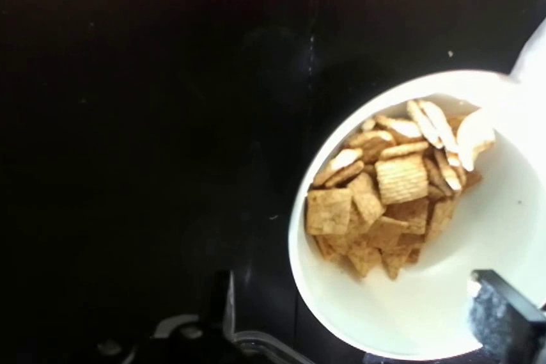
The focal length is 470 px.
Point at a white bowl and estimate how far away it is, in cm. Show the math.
Pixel: (397, 317)
Opposite edges: (380, 95), (458, 354)
Apparent size = √((458 - 380)² + (354 - 95)²) = 270 px
True size ≈ 11.1 cm
Depth = focal length · true size / apparent size = 470 · 11.1 / 270 = 19.3 cm
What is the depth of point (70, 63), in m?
0.203
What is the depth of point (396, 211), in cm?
20.3
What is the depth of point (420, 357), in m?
0.195
